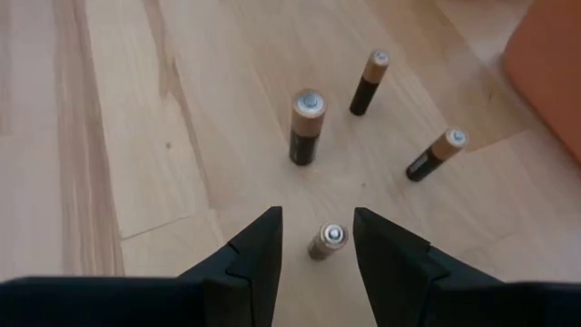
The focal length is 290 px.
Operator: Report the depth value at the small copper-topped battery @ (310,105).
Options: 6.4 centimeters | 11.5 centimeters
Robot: 11.5 centimeters
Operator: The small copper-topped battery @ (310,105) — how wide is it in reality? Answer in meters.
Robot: 0.012 meters.
